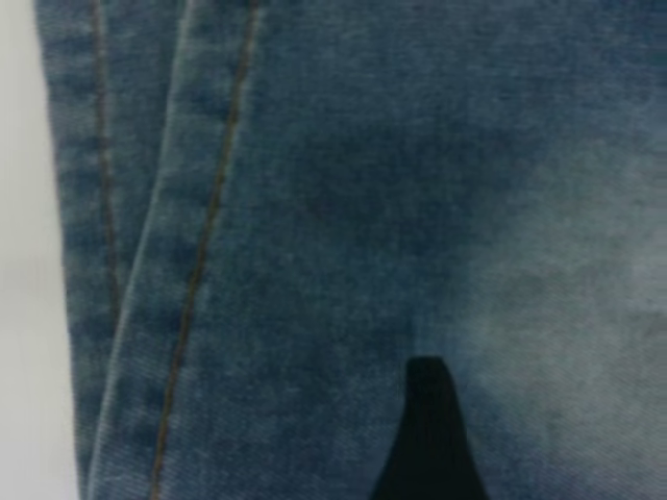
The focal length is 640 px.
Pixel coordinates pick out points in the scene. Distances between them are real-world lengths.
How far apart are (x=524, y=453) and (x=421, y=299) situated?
0.040 meters

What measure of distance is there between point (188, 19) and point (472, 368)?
10.8cm

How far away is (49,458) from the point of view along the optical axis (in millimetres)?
158

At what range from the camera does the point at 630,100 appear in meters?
0.151

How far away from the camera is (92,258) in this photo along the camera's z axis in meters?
0.155

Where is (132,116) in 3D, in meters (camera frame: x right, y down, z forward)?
(-0.051, -0.035, 0.158)

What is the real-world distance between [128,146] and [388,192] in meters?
0.065

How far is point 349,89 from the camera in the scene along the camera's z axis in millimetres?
151

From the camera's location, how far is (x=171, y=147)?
15.4 centimetres

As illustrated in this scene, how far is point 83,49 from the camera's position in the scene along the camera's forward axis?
0.529 ft

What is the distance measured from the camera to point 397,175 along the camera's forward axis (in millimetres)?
149

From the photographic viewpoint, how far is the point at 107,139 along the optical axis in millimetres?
158

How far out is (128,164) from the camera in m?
0.156

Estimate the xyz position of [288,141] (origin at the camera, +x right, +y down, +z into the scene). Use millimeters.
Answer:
(-12, -27, 150)

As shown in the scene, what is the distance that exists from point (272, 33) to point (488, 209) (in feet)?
0.217

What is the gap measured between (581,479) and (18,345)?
136mm

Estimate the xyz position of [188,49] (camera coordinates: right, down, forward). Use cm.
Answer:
(-3.7, -5.1, 15.7)
